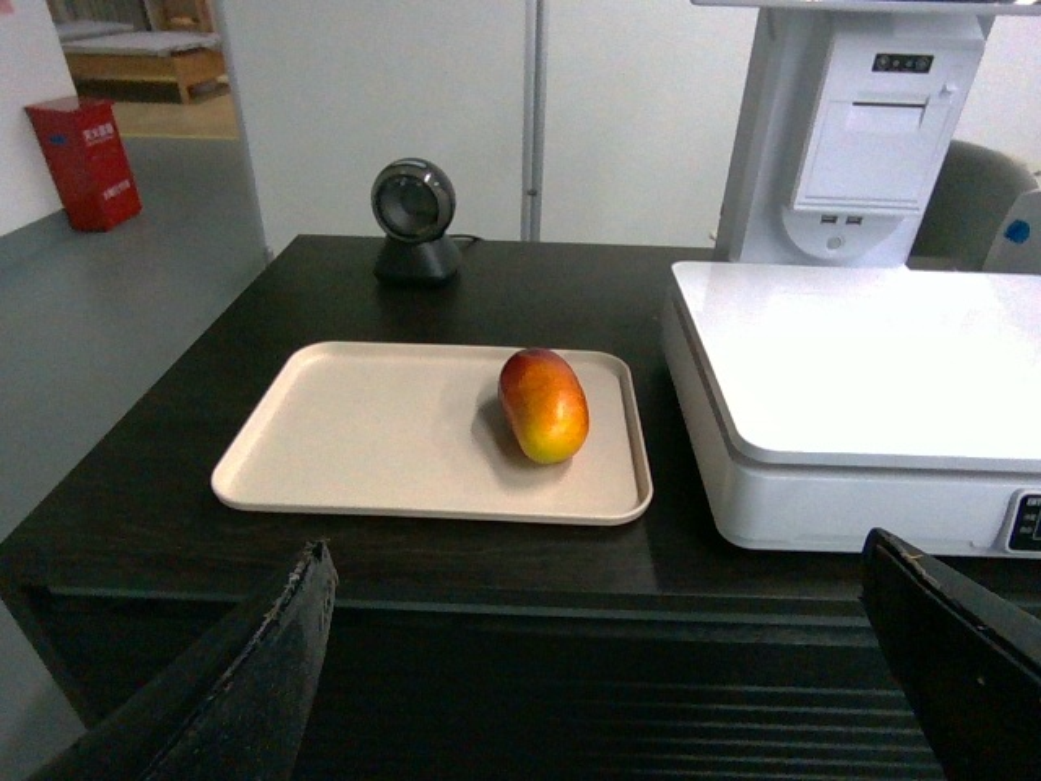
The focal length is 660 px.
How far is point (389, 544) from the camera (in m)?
0.412
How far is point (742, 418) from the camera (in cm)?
38.4
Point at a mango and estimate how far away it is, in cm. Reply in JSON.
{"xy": [540, 389], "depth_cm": 46.6}
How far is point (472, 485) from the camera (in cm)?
45.6
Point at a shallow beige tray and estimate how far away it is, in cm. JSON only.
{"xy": [366, 427], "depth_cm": 51.3}
